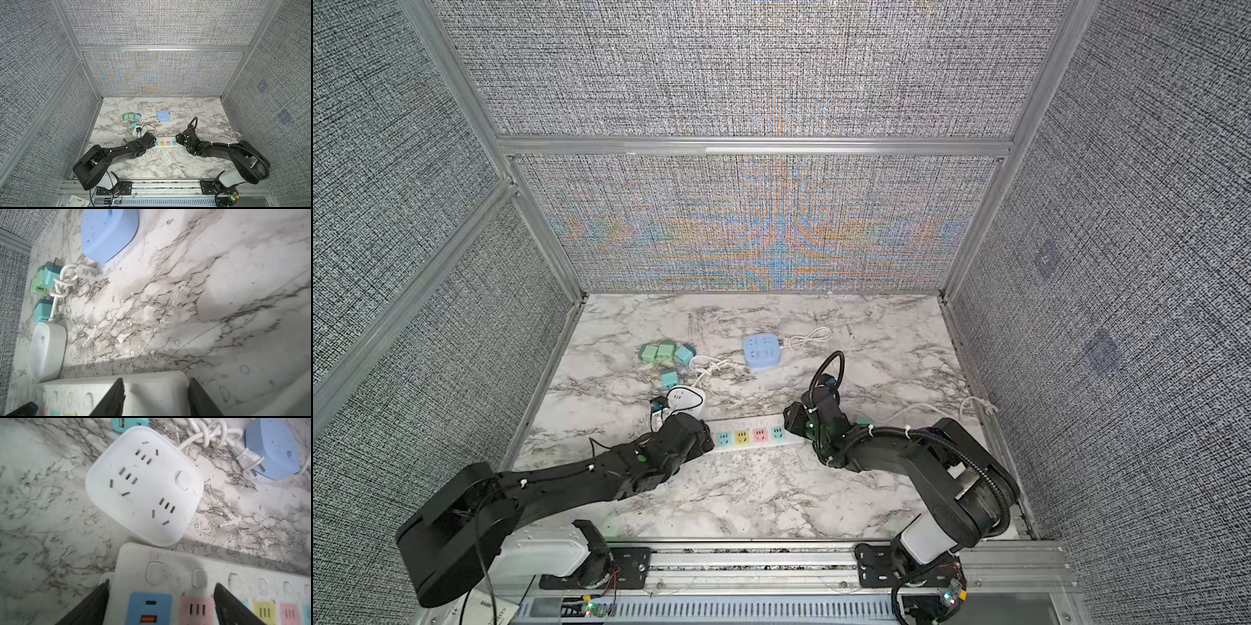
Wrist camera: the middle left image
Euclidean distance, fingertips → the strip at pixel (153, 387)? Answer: Approx. 0.009 metres.
